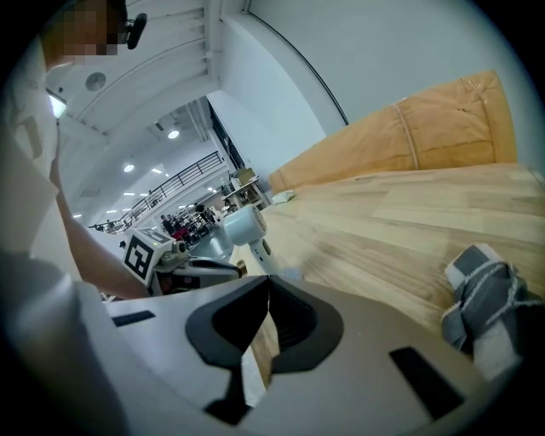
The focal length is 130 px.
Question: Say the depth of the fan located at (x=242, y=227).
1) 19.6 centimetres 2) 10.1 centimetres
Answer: 1

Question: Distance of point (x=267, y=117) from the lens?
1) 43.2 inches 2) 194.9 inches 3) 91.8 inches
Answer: 1

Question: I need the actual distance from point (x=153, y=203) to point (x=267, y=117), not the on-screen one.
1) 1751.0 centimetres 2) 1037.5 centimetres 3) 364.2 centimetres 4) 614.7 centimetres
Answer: 4

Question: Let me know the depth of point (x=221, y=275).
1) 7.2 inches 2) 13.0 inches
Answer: 1

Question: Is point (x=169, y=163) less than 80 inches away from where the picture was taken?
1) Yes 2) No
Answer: 2

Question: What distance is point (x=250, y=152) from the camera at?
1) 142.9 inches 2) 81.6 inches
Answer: 2

